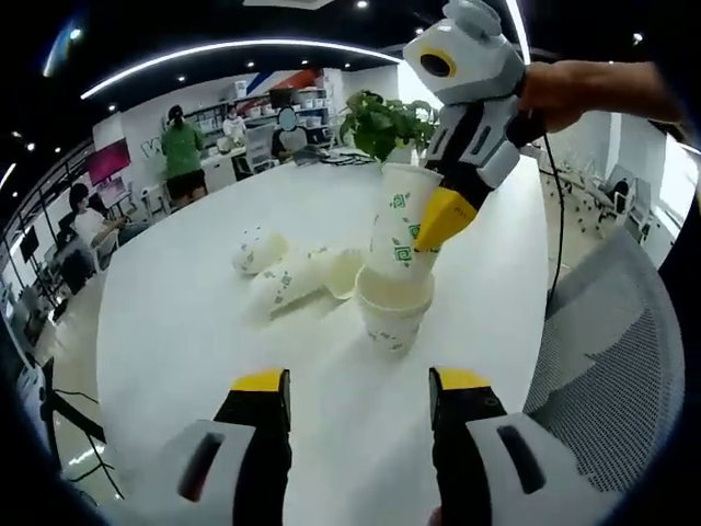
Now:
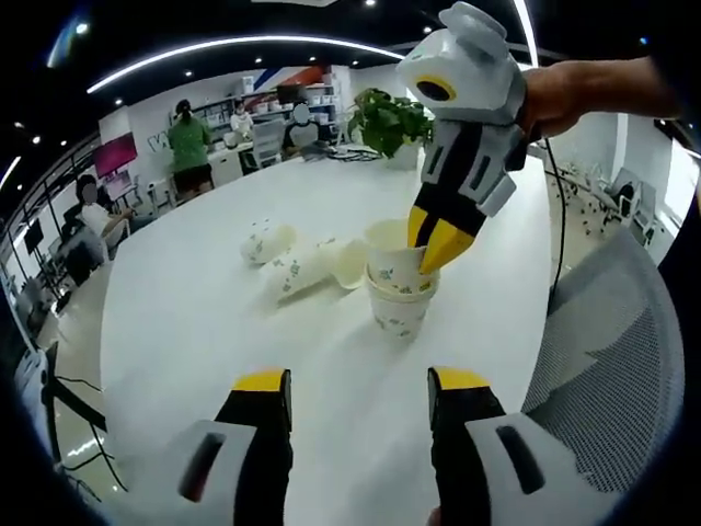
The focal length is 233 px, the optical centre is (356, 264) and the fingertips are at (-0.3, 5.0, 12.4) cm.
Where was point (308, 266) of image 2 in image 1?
[300, 277]
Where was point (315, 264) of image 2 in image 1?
[308, 275]
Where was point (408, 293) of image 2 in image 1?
[401, 306]
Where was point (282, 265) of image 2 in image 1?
[273, 277]
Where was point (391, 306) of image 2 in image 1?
[384, 320]
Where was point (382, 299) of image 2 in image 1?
[375, 314]
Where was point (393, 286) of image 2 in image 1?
[386, 299]
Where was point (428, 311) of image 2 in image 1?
[422, 325]
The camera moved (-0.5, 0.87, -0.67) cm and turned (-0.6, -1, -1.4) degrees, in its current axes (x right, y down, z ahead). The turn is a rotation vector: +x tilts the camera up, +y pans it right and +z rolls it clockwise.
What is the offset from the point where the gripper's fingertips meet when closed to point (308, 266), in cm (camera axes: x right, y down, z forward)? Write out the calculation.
Match in image 1: (300, 277)
Lens distortion: small
Corrected for the turn = (300, 277) rotated by (0.6, 1, 1.4) degrees = (304, 273)
Parallax in y = 273 - 266 = 7 px, too small to triangulate
Depth by eye ≈ 30.7 cm
Right of the camera = (x - centre x) × depth / focal length = (308 - 356) × 30.7 / 233 = -6.3 cm
Down from the camera = (y - centre y) × depth / focal length = (266 - 264) × 30.7 / 233 = 0.3 cm
Offset = (right, down, depth) - fingertips = (-6.3, 0.3, 30.7) - (-0.3, 5.0, 12.4) = (-6.0, -4.7, 18.3) cm
Is that point where the fingertips would close? no
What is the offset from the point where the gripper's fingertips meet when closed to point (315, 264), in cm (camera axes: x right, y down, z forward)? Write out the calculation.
Match in image 1: (308, 275)
Lens distortion: small
Corrected for the turn = (308, 275) rotated by (0.6, 1, 1.4) degrees = (312, 271)
Parallax in y = 271 - 264 = 7 px, too small to triangulate
Depth by eye ≈ 31.1 cm
Right of the camera = (x - centre x) × depth / focal length = (315 - 356) × 31.1 / 233 = -5.5 cm
Down from the camera = (y - centre y) × depth / focal length = (264 - 264) × 31.1 / 233 = 0.0 cm
Offset = (right, down, depth) - fingertips = (-5.5, 0.0, 31.1) - (-0.3, 5.0, 12.4) = (-5.2, -5.0, 18.7) cm
Is that point where the fingertips would close? no
